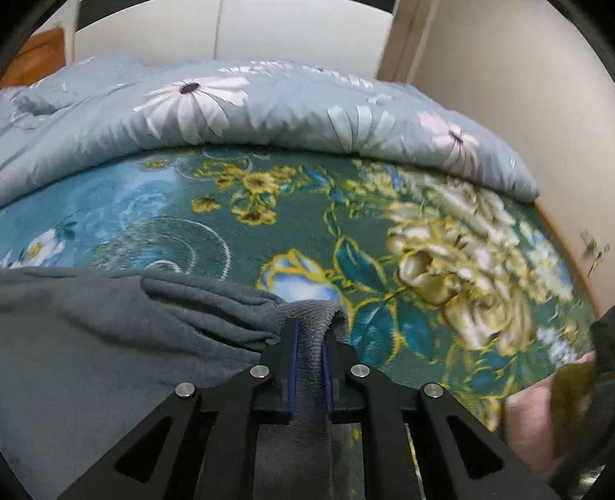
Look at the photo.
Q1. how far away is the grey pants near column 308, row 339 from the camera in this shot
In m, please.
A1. 0.101 m.

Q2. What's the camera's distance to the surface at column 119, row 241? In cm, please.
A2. 17.8 cm.

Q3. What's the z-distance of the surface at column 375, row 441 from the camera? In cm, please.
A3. 4.2 cm.

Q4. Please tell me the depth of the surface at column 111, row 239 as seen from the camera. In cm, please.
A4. 17.7 cm.

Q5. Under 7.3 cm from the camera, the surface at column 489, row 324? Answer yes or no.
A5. No.

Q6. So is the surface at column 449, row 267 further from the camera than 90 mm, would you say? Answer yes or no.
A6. Yes.

